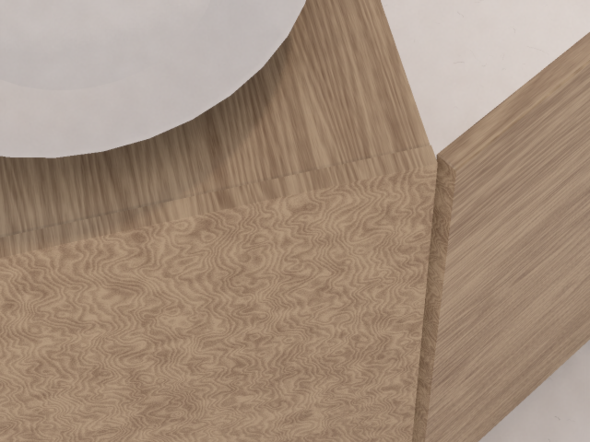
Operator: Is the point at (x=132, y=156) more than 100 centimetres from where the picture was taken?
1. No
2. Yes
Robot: 1.
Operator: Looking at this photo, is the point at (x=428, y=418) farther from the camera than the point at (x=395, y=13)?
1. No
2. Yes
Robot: 1.
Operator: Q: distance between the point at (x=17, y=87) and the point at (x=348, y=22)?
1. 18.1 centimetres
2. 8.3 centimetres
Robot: 1.
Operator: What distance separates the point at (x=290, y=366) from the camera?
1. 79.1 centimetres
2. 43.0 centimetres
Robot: 1.
